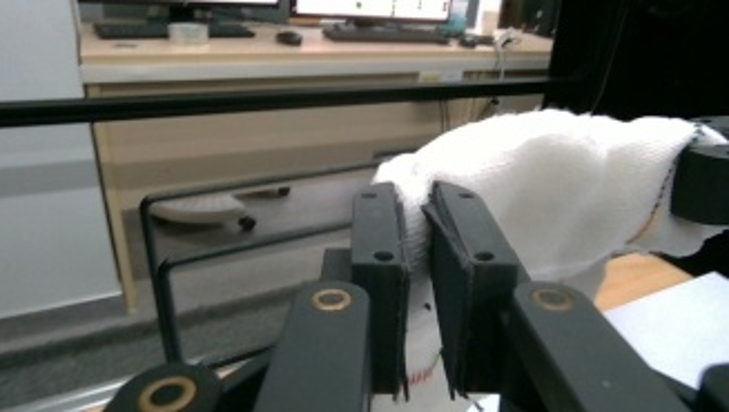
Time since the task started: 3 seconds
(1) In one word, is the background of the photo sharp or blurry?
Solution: Blurry
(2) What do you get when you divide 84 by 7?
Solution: Dividing 84 by 7 gives 12.
(3) camera to the fabric at (x=549, y=185) distance pls
Solution: approx. 0.4 feet
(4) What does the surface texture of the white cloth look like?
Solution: It looks soft and finely ribbed or knitted.
(5) Can you tell how far the surface at (x=103, y=341) is from the camera?
Solution: approx. 4.3 feet
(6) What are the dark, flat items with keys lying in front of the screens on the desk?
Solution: Computer keyboards
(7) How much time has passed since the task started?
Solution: 3 seconds
